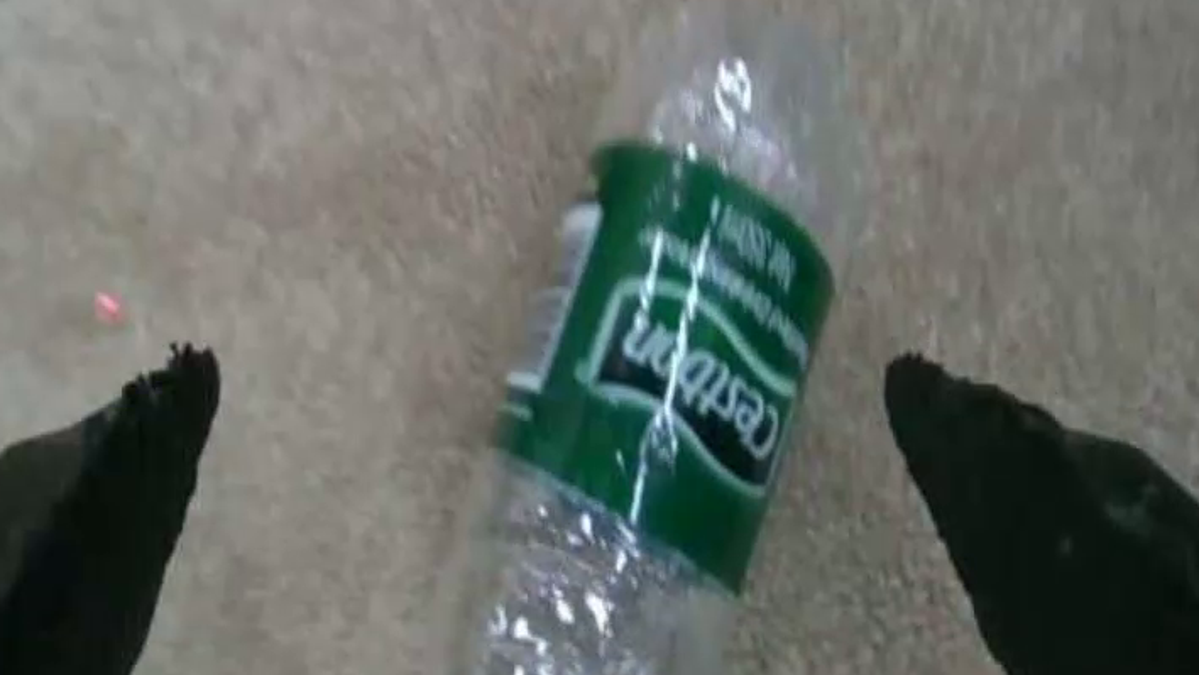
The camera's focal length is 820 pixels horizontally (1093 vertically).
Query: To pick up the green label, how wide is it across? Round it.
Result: 2 inches
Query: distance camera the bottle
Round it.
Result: 7 inches
